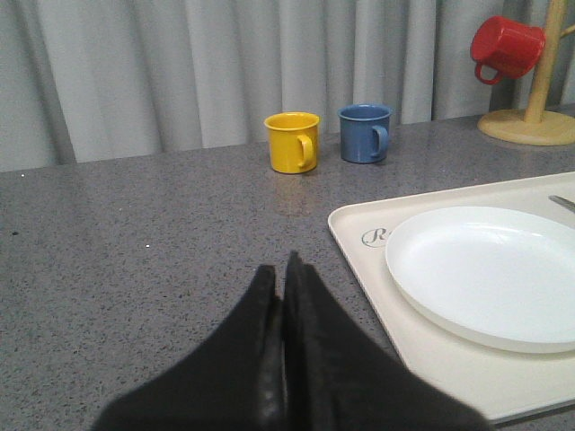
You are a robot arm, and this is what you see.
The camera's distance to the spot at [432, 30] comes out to 0.725 metres.
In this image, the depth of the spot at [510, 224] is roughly 0.441 metres.
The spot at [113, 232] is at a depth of 0.504 metres.
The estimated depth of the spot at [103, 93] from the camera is 0.673 metres.
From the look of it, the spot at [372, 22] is 0.697 metres from the camera.
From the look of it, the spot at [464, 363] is 0.306 metres from the camera.
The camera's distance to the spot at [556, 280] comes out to 0.375 metres.
